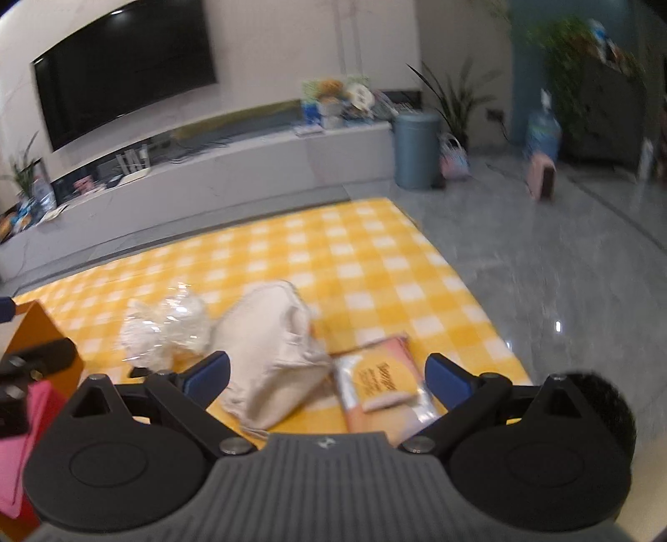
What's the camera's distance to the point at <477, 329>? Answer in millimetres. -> 289
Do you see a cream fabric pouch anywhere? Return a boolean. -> True
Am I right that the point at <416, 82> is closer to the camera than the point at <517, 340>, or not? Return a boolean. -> False
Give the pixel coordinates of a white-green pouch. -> Not found
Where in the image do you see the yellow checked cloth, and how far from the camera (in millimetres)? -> <333, 259>, 408 mm
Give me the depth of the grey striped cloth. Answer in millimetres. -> Not in the image
